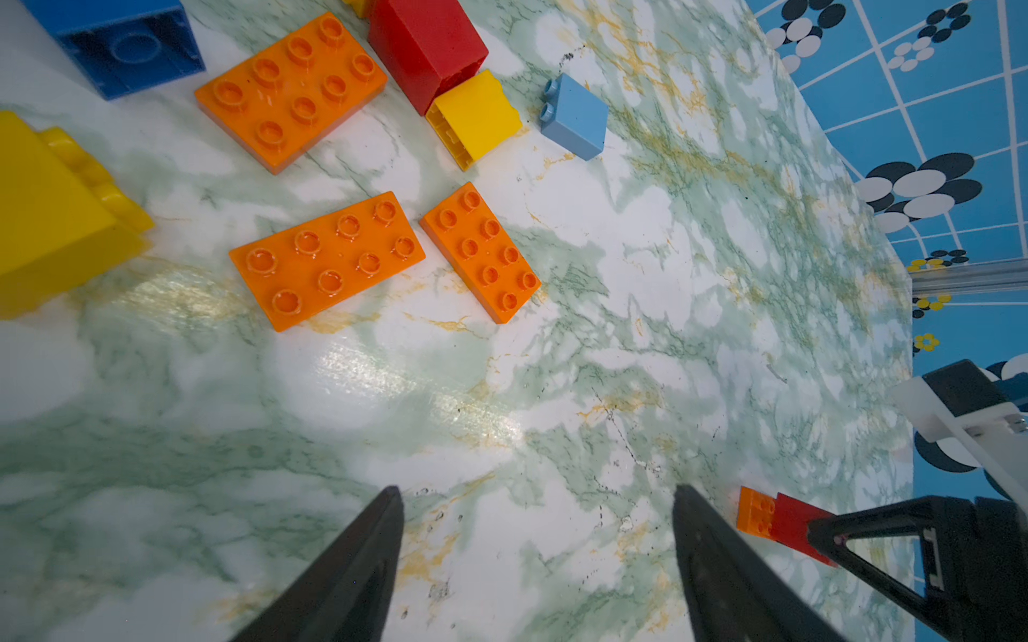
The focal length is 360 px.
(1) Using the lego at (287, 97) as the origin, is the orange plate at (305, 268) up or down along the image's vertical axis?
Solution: down
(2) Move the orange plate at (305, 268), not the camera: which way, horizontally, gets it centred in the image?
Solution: right
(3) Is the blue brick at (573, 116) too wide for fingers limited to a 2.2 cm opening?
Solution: yes
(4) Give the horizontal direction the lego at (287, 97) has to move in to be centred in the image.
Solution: right
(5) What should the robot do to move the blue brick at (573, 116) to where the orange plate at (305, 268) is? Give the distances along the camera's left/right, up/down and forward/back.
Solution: left 11.5 cm; down 9.2 cm; back 7.5 cm
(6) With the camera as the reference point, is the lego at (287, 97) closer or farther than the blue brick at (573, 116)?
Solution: closer
